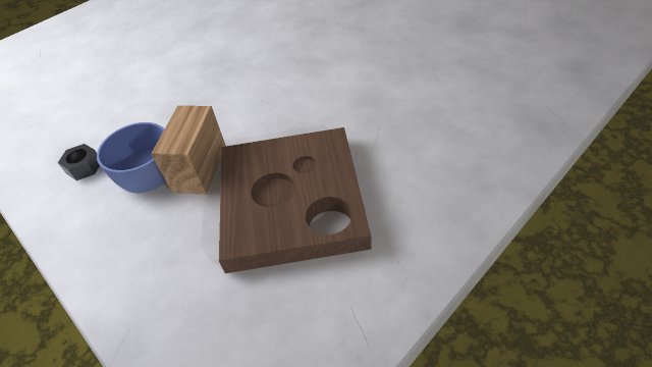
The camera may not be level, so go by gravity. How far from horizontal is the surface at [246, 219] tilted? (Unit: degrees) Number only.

0

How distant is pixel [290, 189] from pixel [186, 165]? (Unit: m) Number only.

0.094

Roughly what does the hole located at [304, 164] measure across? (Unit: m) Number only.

0.022

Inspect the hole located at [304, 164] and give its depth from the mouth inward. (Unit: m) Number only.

0.004

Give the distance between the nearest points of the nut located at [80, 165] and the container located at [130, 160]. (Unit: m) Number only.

0.022

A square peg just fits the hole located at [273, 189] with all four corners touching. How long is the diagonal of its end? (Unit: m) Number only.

0.040

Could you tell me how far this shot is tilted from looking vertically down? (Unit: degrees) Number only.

41

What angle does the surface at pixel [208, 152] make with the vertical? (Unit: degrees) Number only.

0

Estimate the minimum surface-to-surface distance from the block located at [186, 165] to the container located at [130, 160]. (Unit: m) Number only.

0.004

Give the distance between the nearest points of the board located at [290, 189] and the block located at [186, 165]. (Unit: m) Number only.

0.007

